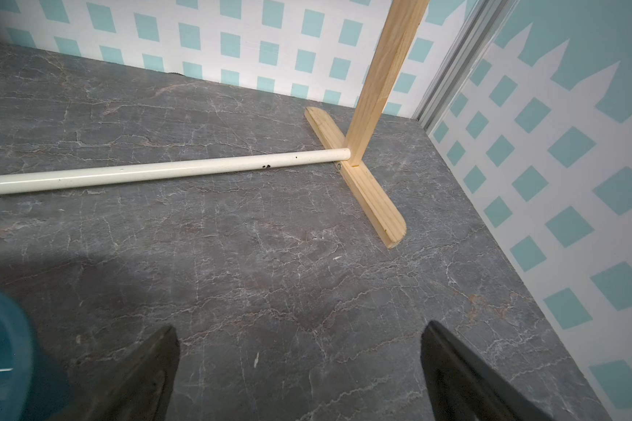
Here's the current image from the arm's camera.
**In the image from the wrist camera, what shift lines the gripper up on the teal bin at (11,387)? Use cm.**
9.9 to the left, 0.3 down

